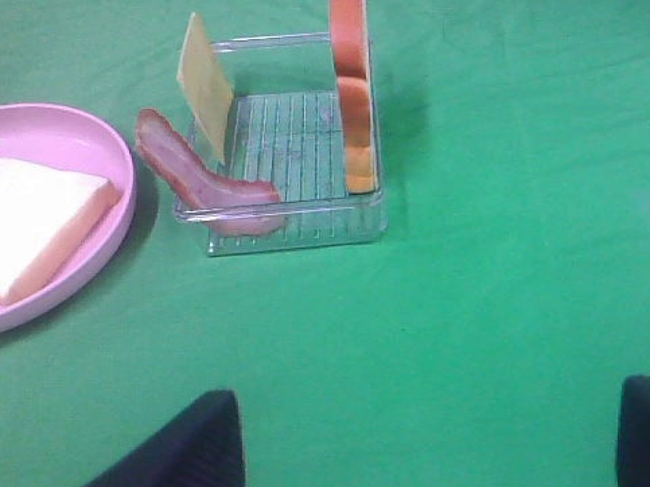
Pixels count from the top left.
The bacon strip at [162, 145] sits 41.7 cm from the camera.
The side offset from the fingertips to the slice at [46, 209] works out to 24.0 cm to the left.
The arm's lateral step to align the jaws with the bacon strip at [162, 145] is 15.3 cm to the left.
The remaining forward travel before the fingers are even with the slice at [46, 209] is 33.3 cm.
